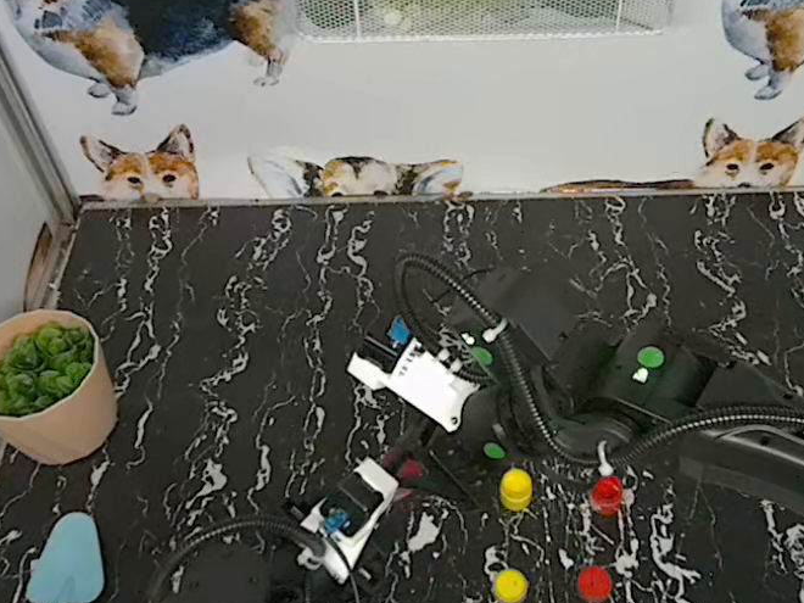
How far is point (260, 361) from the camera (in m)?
1.08
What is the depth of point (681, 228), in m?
1.22
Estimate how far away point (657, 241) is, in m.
1.20
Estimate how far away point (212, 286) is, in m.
1.16
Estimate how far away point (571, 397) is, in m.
0.57
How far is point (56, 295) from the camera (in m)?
1.15
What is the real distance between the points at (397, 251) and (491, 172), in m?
0.19
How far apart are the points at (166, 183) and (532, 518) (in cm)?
69.7
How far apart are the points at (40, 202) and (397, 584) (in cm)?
72.1
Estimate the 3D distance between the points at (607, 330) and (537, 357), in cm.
57.3
